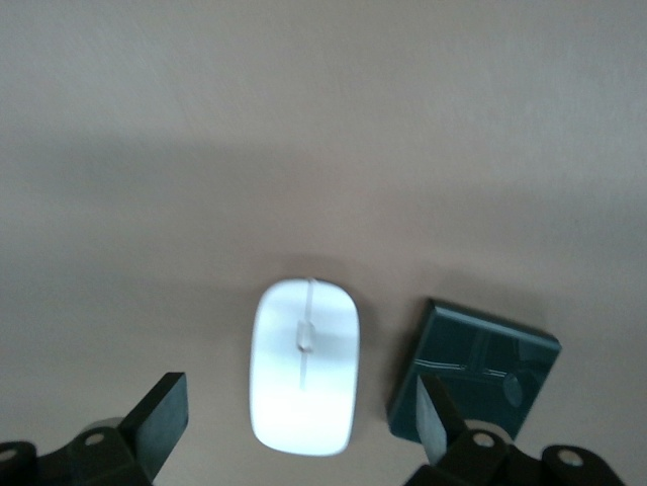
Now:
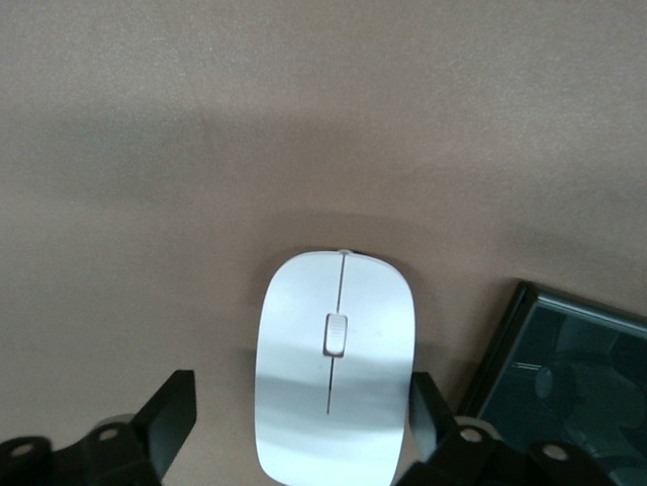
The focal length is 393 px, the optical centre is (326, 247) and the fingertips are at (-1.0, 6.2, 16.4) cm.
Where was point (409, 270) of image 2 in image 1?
[355, 292]
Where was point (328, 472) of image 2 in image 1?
[301, 429]
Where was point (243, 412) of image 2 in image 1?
[237, 393]
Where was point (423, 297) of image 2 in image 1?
[364, 310]
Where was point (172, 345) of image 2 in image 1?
[173, 339]
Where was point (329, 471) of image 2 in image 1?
[302, 428]
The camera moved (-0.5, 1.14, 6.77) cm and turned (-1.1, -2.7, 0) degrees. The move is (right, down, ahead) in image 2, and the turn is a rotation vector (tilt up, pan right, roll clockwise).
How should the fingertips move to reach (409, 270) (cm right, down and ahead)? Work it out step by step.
Same point in image 1: (355, 292)
Lens distortion: small
With the camera's turn undone = (355, 292) rotated by (1.1, 2.7, 0) degrees = (374, 285)
Parallax in x = 374 − 409 = -35 px
Pixels from centre = 374 − 326 = 48 px
Depth = (focal length × move right − pixels from centre × move ahead) / parallax = (393 × (-0.5) − 48 × 6.77) / (-35) = (-196.5 − 324.96) / (-35) = -521.46 / (-35) = 14.9 cm
Right of the camera = (x − centre x) × depth / focal length = (409 − 326) × 14.9 / 393 = 3.1 cm
Down from the camera = (y − centre y) × depth / focal length = (270 − 247) × 14.9 / 393 = 0.9 cm
From the fingertips = (right, down, depth) − fingertips = (3.1, 0.9, 14.9) − (-1.0, 6.2, 16.4) = (4.1, -5.3, -1.5) cm
Between the fingers? no
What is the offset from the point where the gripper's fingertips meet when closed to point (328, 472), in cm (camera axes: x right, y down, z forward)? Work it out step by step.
Same point in image 1: (301, 429)
Lens distortion: small
With the camera's turn undone = (301, 429) rotated by (1.1, 2.7, 0) degrees = (320, 420)
Parallax in y = 420 − 472 = -52 px
Pixels from centre = 420 − 247 = 173 px
Depth = (focal length × move down − pixels from centre × move ahead) / parallax = (393 × 1.14 − 173 × 6.77) / (-52) = (448.02 − 1171.21) / (-52) = -723.19 / (-52) = 13.9 cm
Right of the camera = (x − centre x) × depth / focal length = (328 − 326) × 13.9 / 393 = 0.1 cm
Down from the camera = (y − centre y) × depth / focal length = (472 − 247) × 13.9 / 393 = 8.0 cm
From the fingertips = (right, down, depth) − fingertips = (0.1, 8.0, 13.9) − (-1.0, 6.2, 16.4) = (1.1, 1.8, -2.5) cm
Between the fingers? maybe
